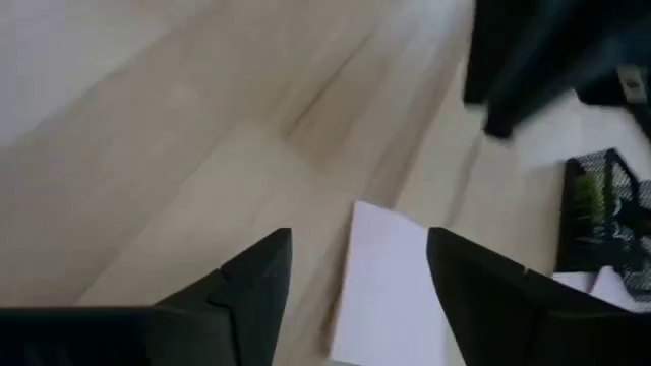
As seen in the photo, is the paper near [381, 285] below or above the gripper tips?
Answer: Below
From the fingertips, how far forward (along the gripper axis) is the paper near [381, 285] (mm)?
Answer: 49mm
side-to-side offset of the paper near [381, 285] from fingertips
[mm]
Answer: Right: 18mm
